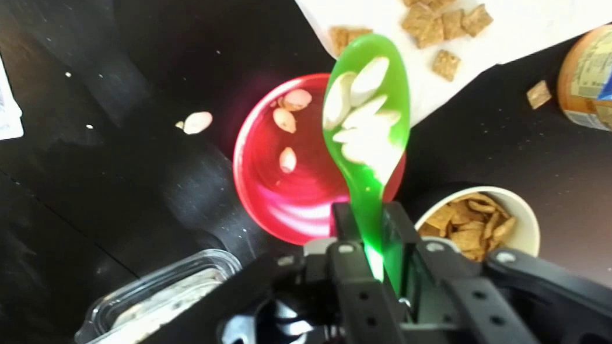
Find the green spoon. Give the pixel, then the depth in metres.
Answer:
(366, 192), 0.158 metres

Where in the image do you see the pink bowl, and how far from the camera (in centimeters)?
(262, 186), 32.4 centimeters

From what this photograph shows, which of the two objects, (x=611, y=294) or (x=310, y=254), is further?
(x=310, y=254)

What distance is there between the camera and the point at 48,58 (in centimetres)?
27.1

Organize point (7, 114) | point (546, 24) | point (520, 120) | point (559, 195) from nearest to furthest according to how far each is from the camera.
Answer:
point (7, 114), point (546, 24), point (520, 120), point (559, 195)

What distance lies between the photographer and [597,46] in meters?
0.338

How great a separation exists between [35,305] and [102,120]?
15.4 cm

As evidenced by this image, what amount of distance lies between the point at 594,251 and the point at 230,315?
0.464 meters

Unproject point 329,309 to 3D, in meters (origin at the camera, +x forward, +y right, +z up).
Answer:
(0.122, 0.007, -0.039)

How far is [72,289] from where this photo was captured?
31.9cm

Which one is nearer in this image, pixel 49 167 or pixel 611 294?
pixel 611 294

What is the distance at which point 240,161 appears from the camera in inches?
11.43

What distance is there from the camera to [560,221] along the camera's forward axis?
16.44 inches

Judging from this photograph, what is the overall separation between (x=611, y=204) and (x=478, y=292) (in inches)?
16.44

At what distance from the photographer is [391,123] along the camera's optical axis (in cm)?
15.7

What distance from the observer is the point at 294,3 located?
0.300m

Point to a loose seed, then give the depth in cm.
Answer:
(198, 122), 30.7 cm

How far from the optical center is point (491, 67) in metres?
0.351

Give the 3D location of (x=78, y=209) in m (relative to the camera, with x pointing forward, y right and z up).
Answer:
(0.303, -0.164, -0.027)

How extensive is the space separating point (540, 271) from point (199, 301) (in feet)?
0.292
